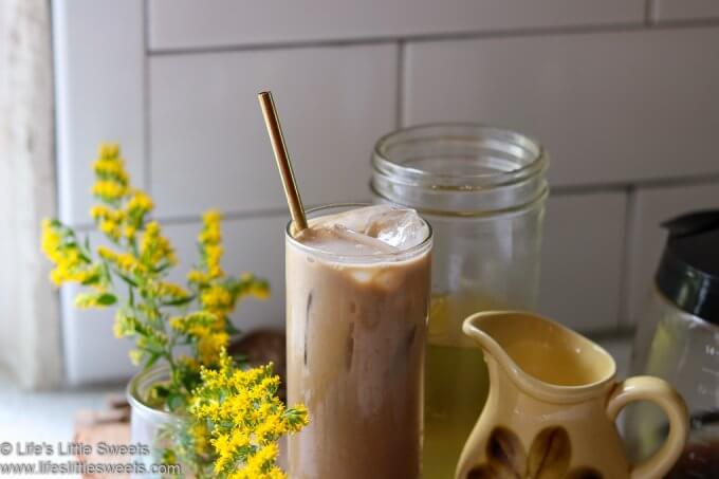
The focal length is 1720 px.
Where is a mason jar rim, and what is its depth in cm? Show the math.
Pixel: (459, 179)
Edges: (372, 158), (546, 158)
Apparent size = 546 - 372 = 174 px
True size ≈ 8.5 cm
Depth = focal length × true size / apparent size = 1720 × 8.5 / 174 = 84.0 cm
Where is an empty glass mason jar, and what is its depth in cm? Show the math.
Pixel: (466, 254)
Edges: (450, 476), (469, 124)
Apparent size = √((469 - 450)² + (476 - 124)²) = 353 px
True size ≈ 17.5 cm
Depth = focal length × true size / apparent size = 1720 × 17.5 / 353 = 85.3 cm
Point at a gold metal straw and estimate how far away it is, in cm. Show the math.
Pixel: (282, 160)
Edges: (263, 92), (301, 229)
Apparent size = √((301 - 263)² + (229 - 92)²) = 142 px
True size ≈ 6.4 cm
Depth = focal length × true size / apparent size = 1720 × 6.4 / 142 = 77.5 cm
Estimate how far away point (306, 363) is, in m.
0.772
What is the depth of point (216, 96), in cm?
93.0
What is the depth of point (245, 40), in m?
0.924
